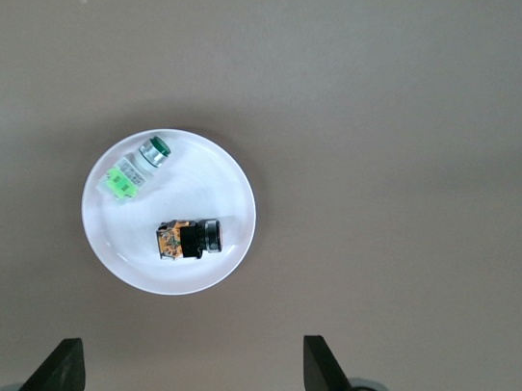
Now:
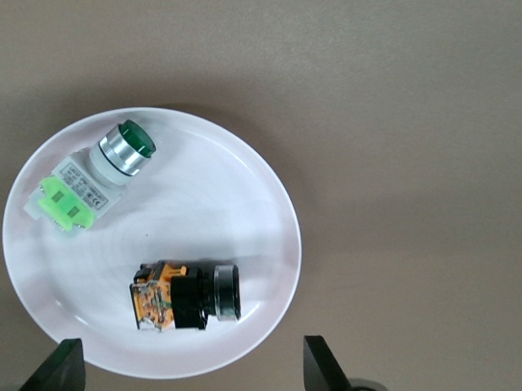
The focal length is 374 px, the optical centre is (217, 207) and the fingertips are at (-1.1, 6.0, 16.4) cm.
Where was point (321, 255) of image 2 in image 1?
[270, 216]
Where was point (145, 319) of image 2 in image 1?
[165, 252]
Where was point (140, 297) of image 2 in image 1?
[162, 238]
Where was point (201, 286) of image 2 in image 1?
[197, 232]
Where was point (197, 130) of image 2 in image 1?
[194, 141]
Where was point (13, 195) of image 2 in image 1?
[89, 180]
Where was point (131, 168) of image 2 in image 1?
[157, 162]
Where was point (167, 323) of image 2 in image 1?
[178, 254]
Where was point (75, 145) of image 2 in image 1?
[126, 150]
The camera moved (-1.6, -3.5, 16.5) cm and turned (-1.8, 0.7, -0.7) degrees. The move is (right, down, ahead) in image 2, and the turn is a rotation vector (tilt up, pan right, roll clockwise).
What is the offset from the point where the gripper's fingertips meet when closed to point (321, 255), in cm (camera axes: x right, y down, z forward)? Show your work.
In image 1: (270, 216)
Lens distortion: small
With the camera's turn undone = (270, 216) rotated by (1.8, -0.7, 0.7) degrees = (265, 205)
Shift in x = 265 - 321 = -56 px
Pixels from centre = 265 - 217 = 48 px
Depth = (focal length * move right - pixels from centre * move ahead) / shift = (374 * (-1.6) - 48 * 16.5) / (-56) = (-598.4 - 792) / (-56) = -1390.4 / (-56) = 24.8 cm
Right of the camera = (x - centre x) * depth / focal length = (321 - 217) * 24.8 / 374 = 6.9 cm
Down from the camera = (y - centre y) * depth / focal length = (255 - 207) * 24.8 / 374 = 3.2 cm
From the fingertips = (right, down, depth) - fingertips = (6.9, 3.2, 24.8) - (-1.1, 6.0, 16.4) = (8.0, -2.8, 8.4) cm
If I closed now, would that point be between the fingertips? no
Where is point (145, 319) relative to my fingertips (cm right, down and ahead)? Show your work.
In image 1: (165, 252)
Lens distortion: small
With the camera's turn undone = (165, 252) rotated by (1.8, -0.7, 0.7) degrees = (160, 240)
Shift in y = 240 - 319 = -79 px
Pixels from centre = 240 - 207 = 33 px
Depth = (focal length * move down - pixels from centre * move ahead) / shift = (374 * (-3.5) - 33 * 16.5) / (-79) = (-1309 - 544.5) / (-79) = -1853.5 / (-79) = 23.5 cm
Right of the camera = (x - centre x) * depth / focal length = (145 - 217) * 23.5 / 374 = -4.5 cm
Down from the camera = (y - centre y) * depth / focal length = (319 - 207) * 23.5 / 374 = 7.0 cm
From the fingertips = (right, down, depth) - fingertips = (-4.5, 7.0, 23.5) - (-1.1, 6.0, 16.4) = (-3.4, 1.0, 7.1) cm
If I closed now, would that point be between the fingertips? no
